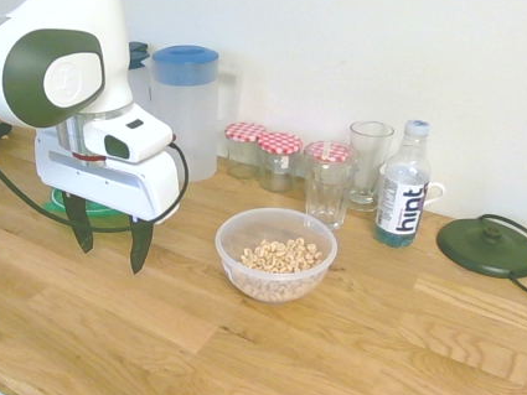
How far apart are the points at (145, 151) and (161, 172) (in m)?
0.033
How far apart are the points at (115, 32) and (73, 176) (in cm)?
18.8
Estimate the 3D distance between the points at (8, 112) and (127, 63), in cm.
14.5
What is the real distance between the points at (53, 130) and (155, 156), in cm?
14.7
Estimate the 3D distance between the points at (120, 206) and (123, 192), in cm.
2.1
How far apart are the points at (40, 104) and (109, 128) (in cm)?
10.4
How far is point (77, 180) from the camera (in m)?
0.582
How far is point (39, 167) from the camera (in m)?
0.611
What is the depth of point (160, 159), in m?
0.525
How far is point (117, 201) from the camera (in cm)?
56.0
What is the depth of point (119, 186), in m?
0.547
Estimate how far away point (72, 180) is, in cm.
58.7
